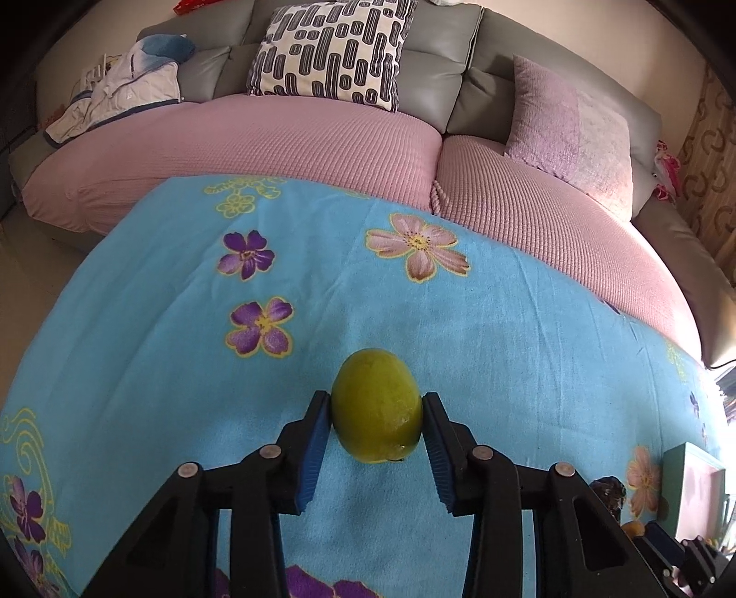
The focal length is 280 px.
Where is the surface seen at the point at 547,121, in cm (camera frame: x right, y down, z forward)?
(39.9, -46.4, 42.8)

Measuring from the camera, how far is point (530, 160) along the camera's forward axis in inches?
18.74

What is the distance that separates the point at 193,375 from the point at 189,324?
0.034m

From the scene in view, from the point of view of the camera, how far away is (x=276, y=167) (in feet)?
0.973

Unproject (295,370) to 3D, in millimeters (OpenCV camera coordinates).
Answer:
(-42, 25, 148)

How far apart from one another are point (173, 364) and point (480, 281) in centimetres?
22.6

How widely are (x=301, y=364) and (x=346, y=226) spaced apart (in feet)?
0.407

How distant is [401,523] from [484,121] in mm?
857

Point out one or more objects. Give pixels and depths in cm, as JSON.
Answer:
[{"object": "blue cloth", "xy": [506, 322], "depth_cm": 19.8}, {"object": "green fruit", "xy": [376, 410], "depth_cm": 9.9}]

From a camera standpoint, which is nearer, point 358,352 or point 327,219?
point 358,352

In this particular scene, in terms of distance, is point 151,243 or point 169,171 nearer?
point 151,243

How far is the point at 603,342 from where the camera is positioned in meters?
0.212

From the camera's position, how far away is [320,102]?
18.06 inches

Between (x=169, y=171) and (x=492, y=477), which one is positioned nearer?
(x=492, y=477)

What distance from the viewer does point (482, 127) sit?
0.596 m

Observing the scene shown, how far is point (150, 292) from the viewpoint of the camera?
0.148m

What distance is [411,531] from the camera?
0.365 feet

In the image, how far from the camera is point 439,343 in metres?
0.176
